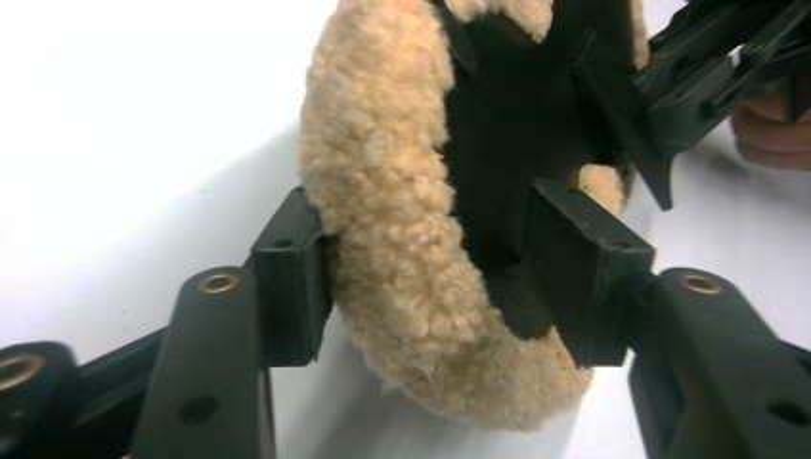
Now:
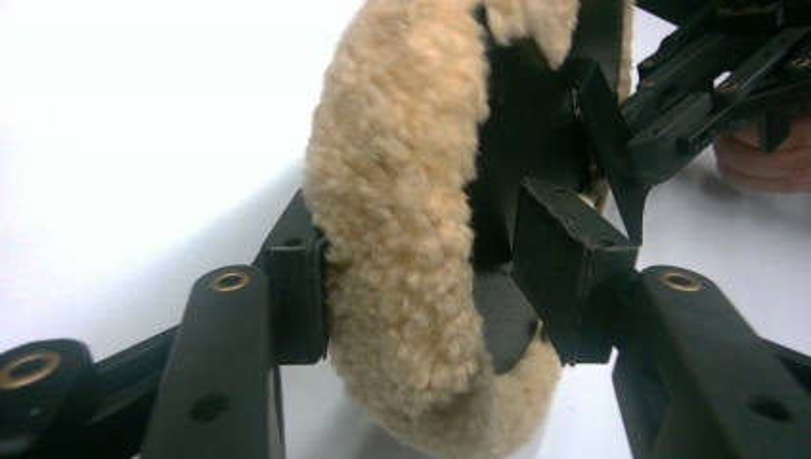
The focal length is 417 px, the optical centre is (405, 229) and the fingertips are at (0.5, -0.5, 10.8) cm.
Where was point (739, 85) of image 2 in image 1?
[762, 46]
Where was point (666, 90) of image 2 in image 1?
[680, 61]
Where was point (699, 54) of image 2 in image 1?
[713, 25]
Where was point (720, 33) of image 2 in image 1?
[734, 4]
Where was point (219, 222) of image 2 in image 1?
[227, 176]
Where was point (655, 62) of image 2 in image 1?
[666, 36]
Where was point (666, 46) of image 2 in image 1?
[677, 21]
